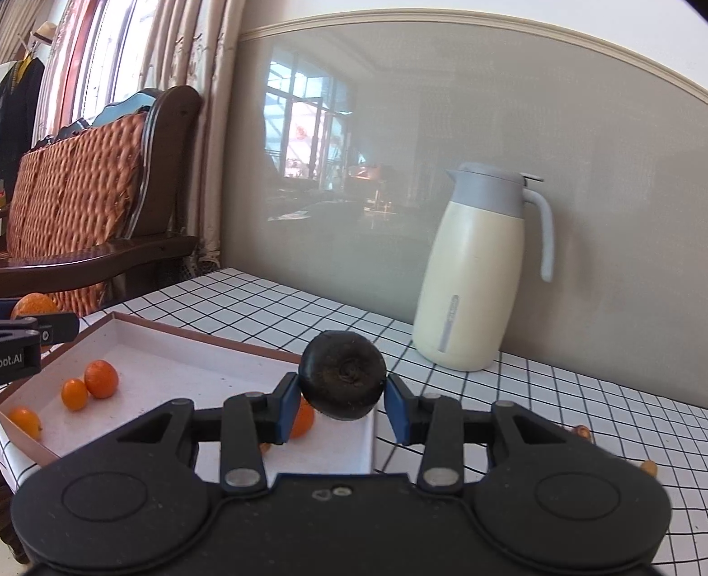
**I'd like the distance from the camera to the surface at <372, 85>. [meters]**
0.525 meters

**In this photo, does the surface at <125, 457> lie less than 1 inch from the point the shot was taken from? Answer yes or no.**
no

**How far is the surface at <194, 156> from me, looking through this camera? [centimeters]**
64.0 centimeters

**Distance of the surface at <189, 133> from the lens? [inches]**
24.5 inches

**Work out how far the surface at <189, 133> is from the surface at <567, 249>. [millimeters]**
765 millimeters

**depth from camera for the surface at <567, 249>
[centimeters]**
45.7 centimeters

